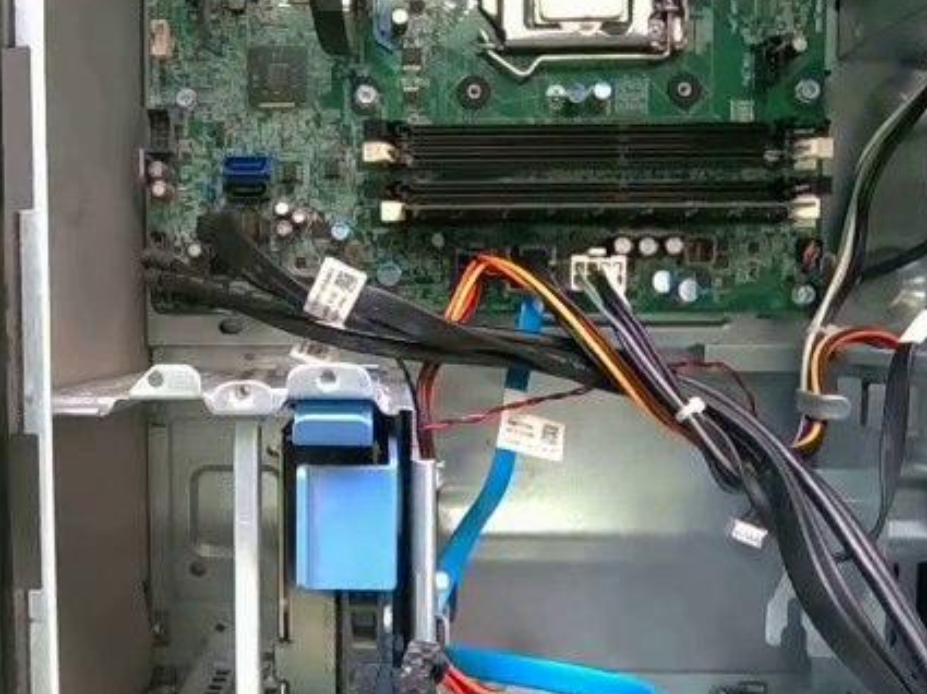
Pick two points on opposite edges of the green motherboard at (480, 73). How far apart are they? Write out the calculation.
Actual size ~ 24.2 cm
Edges: (149, 73), (825, 73)
Size in the image = 825 - 149 = 676 px
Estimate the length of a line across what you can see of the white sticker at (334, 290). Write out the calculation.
Actual size ~ 1.8 cm
Edges: (322, 319), (347, 264)
Size in the image = sqrt((347 - 322)**2 + (319 - 264)**2) = 60 px
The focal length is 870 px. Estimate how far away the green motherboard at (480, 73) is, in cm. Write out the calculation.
Distance from the camera = focal length * actual size / size in the image = 870 * 24.2 / 676 = 31.1 cm
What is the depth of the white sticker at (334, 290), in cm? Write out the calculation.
Distance from the camera = focal length * actual size / size in the image = 870 * 1.8 / 60 = 26.1 cm
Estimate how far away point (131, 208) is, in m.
0.303
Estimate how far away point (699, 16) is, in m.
0.305
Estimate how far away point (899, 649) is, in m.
0.214
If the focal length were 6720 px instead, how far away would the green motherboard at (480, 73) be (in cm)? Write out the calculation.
Distance from the camera = focal length * actual size / size in the image = 6720 * 24.2 / 676 = 240.6 cm
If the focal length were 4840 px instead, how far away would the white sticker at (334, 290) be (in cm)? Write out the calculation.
Distance from the camera = focal length * actual size / size in the image = 4840 * 1.8 / 60 = 145.2 cm
